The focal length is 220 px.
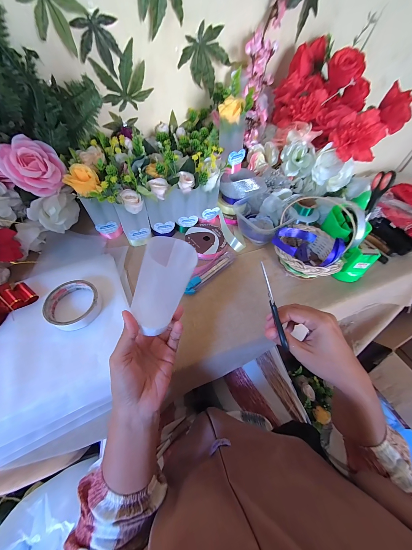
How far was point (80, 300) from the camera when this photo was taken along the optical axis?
39.7 centimetres

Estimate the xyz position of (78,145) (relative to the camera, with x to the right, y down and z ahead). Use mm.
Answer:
(-254, -257, 430)

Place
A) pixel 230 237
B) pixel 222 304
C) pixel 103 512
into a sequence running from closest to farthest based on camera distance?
1. pixel 103 512
2. pixel 222 304
3. pixel 230 237

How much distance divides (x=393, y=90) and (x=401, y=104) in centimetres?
3.4

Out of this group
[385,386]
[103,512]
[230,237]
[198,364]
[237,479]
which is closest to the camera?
[103,512]

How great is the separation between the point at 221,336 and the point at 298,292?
182 millimetres

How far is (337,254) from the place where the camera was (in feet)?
1.251

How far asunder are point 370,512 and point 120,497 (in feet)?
0.852

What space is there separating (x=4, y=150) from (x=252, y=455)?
24.29 inches

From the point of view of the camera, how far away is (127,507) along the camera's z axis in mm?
244

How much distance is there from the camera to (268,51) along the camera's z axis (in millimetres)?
443

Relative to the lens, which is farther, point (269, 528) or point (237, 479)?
point (237, 479)

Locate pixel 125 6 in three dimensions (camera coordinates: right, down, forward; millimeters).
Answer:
(-136, -454, 366)

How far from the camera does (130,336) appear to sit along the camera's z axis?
243 millimetres

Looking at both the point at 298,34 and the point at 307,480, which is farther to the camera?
the point at 298,34

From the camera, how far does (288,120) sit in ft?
1.595

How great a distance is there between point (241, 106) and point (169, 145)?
6.69 inches

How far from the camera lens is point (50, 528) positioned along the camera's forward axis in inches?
19.47

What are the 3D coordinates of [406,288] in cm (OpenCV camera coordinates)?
(44.8, 2.9, 48.4)

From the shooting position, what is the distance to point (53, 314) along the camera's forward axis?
0.382 m

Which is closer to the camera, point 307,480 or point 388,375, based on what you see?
point 307,480

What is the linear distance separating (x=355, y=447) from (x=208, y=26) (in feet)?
2.463

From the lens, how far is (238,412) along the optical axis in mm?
399
